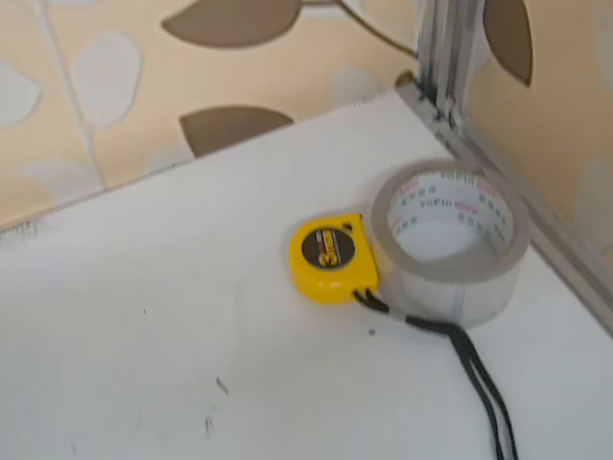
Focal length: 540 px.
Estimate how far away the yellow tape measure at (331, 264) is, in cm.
33.3
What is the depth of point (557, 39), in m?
0.328
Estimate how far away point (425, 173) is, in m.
0.355
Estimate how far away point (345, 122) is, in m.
0.460
